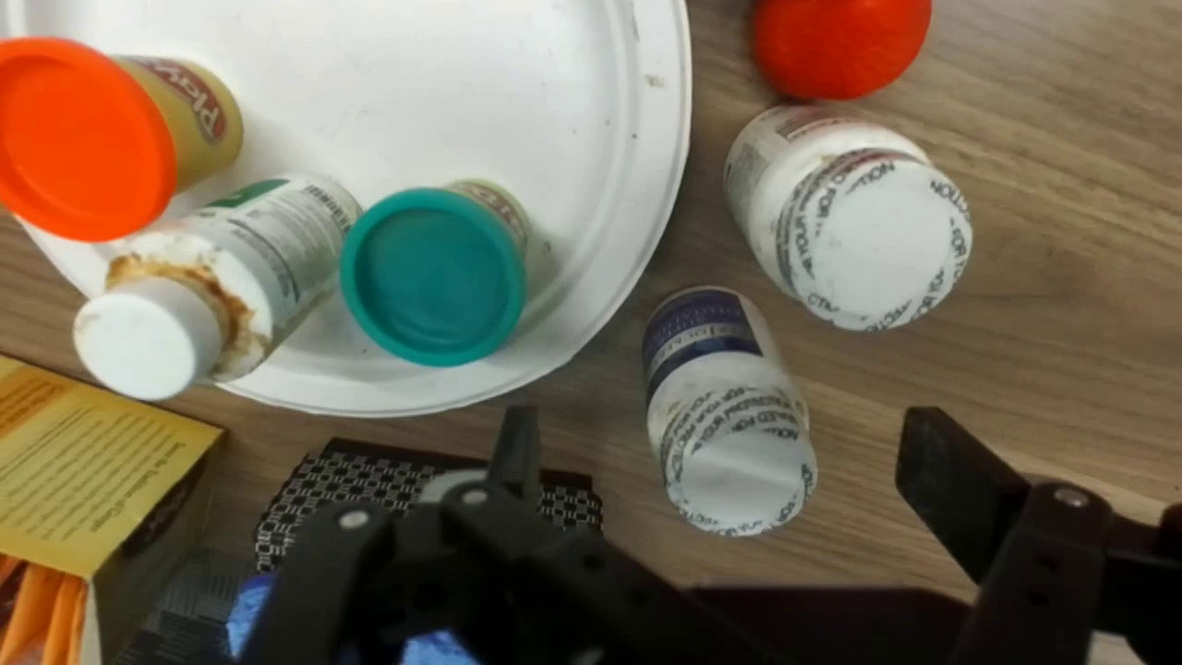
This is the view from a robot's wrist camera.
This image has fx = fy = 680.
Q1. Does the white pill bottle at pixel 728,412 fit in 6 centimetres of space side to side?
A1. Yep

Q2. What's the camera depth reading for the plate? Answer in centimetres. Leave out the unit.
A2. 21.7

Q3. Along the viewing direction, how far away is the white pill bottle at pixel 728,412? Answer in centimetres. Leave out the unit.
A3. 17.3

